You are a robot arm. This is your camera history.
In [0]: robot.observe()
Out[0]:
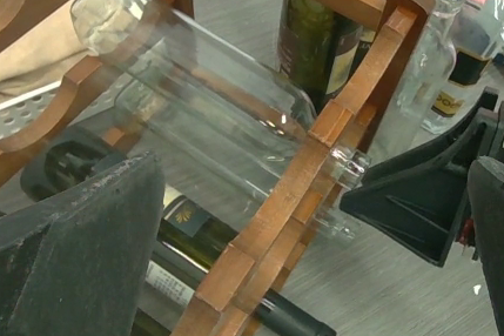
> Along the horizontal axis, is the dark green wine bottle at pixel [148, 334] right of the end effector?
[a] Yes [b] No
b
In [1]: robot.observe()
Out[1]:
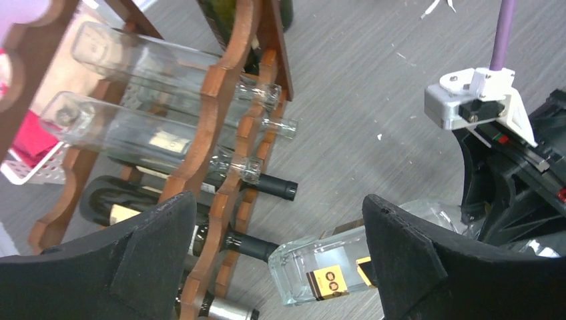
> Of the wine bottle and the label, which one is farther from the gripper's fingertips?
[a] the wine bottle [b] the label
a
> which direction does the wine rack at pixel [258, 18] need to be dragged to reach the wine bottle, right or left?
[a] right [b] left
b
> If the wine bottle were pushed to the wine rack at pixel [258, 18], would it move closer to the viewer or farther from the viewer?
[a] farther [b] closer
b
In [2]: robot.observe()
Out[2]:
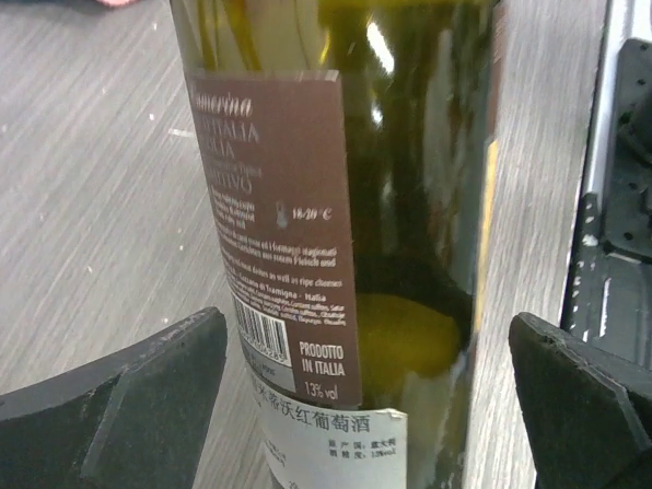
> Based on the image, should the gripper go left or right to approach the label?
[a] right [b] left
b
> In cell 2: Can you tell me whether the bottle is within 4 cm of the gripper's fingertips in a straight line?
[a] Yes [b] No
b
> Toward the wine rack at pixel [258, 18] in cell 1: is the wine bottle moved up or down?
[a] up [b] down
a
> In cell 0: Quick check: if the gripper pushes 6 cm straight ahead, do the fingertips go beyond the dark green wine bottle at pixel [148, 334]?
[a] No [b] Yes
b
